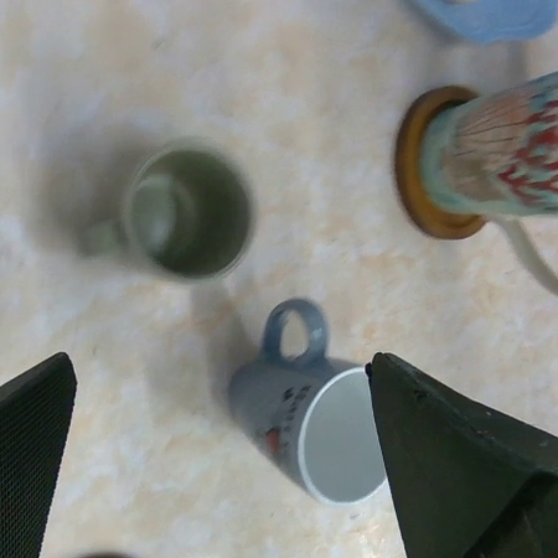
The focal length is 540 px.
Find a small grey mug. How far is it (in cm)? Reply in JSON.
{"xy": [299, 397], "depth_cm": 24.9}
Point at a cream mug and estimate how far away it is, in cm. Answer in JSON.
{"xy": [551, 148], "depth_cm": 28.3}
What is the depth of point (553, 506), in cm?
6.7
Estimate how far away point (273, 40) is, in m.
0.315
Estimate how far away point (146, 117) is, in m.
0.282
